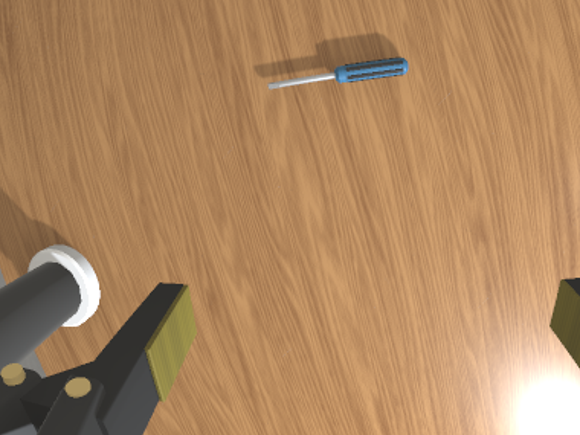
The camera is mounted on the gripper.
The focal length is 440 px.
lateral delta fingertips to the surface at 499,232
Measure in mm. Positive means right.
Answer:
148
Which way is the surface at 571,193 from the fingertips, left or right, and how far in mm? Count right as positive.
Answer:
228
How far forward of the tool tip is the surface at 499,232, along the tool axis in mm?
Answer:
290
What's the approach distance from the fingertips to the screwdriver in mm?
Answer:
293
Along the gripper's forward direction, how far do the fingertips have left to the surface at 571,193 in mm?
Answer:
296
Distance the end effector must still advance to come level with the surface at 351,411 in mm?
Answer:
261
